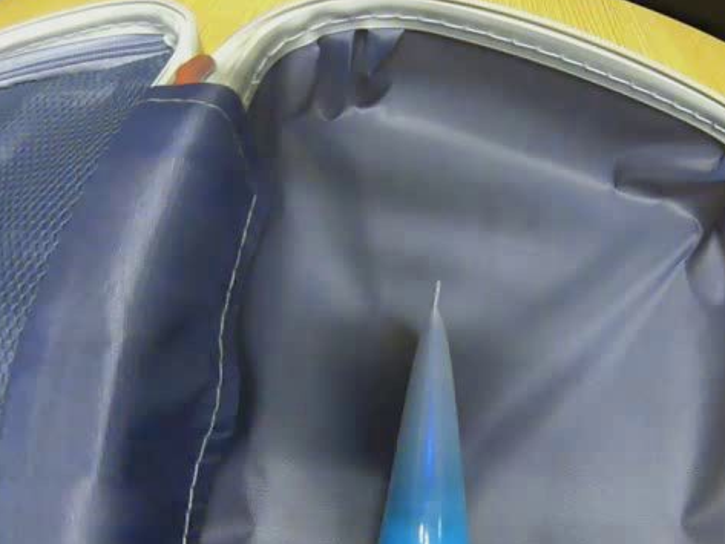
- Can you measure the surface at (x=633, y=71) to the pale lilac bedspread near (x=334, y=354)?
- I can't see the pale lilac bedspread here.
- How far is the surface at (x=606, y=196) from where the picture was taken?
- roughly 7.1 inches
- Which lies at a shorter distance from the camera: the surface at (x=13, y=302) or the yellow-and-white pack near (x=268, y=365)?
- I don't see the yellow-and-white pack anywhere in the frame.
- Where in the image can you see the suitcase?
- (x=613, y=321)
